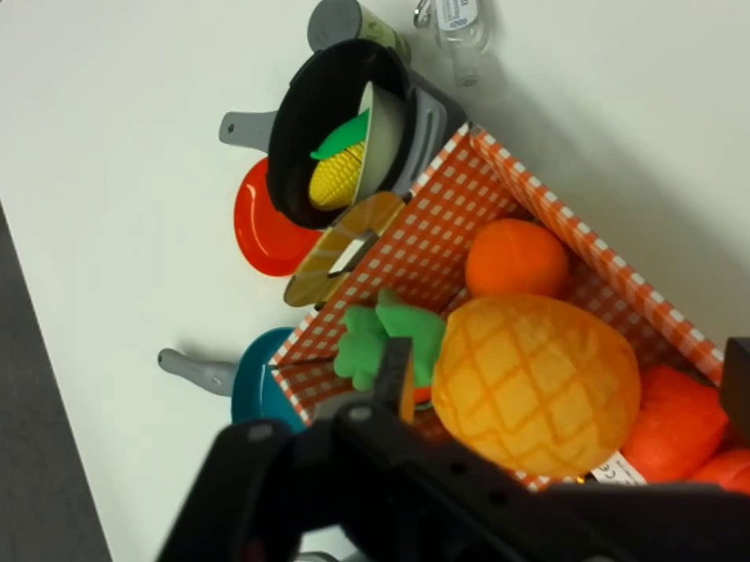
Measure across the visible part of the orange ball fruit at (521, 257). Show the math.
Actual size ≈ 5.7 cm
Endpoints: (466, 257), (569, 257)
Size in the image = 569 - 466 = 103 px
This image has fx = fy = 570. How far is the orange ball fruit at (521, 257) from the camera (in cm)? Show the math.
Distance from the camera = focal length * actual size / size in the image = 570 * 5.7 / 103 = 31.5 cm
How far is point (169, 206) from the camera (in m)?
0.54
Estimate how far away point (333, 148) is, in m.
0.37
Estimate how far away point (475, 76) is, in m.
0.37
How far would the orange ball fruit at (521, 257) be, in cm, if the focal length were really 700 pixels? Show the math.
Distance from the camera = focal length * actual size / size in the image = 700 * 5.7 / 103 = 38.7 cm
